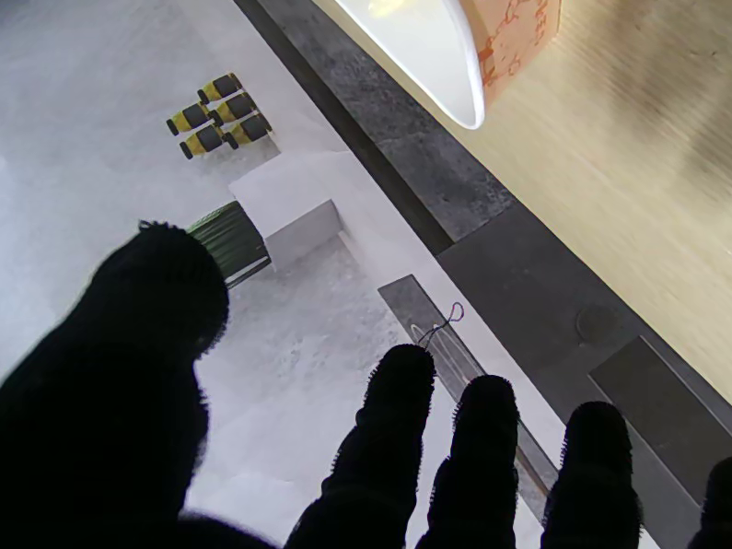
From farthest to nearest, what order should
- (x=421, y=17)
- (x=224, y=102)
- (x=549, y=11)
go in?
1. (x=224, y=102)
2. (x=421, y=17)
3. (x=549, y=11)

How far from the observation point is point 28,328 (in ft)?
1.723

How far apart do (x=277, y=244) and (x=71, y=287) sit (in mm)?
220

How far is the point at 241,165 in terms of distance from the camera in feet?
1.833

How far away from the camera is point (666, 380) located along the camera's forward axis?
38.2cm

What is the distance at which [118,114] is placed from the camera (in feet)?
2.040

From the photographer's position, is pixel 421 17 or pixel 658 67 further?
pixel 421 17

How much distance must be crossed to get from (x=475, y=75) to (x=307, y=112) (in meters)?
0.412

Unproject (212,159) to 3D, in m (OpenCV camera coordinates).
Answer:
(-0.165, -0.124, 0.568)

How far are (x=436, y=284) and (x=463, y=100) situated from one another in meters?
0.244

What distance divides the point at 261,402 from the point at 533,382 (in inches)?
9.29

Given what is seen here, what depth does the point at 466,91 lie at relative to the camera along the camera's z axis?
23.1cm

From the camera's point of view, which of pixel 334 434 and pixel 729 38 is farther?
pixel 334 434

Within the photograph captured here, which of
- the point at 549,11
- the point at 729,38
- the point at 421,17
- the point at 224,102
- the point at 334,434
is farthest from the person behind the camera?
the point at 224,102

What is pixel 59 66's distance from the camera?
0.676 metres

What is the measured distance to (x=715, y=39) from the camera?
0.146 meters

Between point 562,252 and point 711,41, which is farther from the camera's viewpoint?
point 562,252

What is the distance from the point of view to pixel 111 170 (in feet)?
1.929

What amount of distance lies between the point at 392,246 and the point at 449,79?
0.826ft

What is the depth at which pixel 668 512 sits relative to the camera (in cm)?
35.2

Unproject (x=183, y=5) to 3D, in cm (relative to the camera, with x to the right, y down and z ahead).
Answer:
(-23.1, -34.3, 67.8)

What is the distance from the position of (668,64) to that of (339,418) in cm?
34.9

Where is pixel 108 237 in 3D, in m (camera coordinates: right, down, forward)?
(-0.269, -0.038, 0.552)
